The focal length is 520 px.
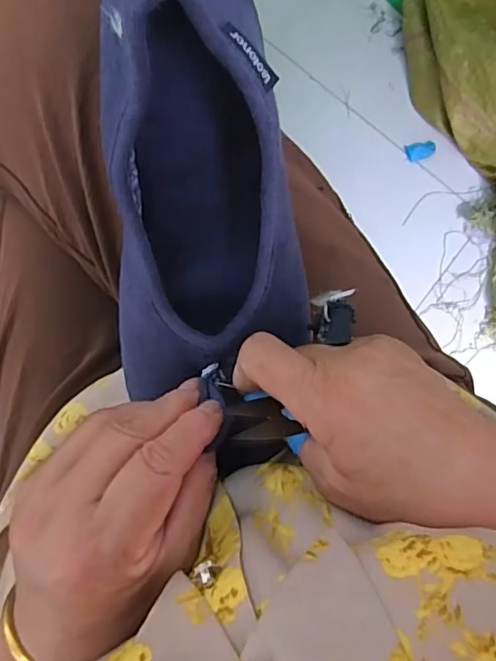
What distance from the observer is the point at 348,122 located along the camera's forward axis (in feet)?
2.827

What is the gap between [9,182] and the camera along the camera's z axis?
0.319m

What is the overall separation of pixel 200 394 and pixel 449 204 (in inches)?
29.55

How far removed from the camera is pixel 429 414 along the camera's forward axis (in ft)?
0.713

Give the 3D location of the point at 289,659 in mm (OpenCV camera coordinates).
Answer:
(13, 99, 164)

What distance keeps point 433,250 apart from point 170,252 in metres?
0.694

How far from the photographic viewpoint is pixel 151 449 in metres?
0.218

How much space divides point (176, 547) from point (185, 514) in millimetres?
13

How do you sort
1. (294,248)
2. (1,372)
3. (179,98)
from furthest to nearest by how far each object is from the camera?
(1,372)
(294,248)
(179,98)

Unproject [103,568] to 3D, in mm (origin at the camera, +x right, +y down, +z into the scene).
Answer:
(-51, 84, 196)

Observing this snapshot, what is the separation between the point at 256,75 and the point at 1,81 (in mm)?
155

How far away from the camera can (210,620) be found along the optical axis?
184mm

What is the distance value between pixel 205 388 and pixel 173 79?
0.479 feet

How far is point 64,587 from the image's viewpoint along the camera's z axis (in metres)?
0.194

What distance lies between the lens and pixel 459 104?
79.1 centimetres

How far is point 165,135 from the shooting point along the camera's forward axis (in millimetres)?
252

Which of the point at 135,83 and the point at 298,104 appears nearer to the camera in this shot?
the point at 135,83

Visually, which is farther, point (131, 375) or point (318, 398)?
point (131, 375)

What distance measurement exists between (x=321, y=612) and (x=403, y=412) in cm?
8.0

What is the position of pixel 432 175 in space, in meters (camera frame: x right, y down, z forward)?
(0.318, -0.269, 0.865)

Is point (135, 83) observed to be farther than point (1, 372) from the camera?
No

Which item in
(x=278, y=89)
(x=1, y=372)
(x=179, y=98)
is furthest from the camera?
(x=278, y=89)

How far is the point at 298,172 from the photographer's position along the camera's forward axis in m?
0.317
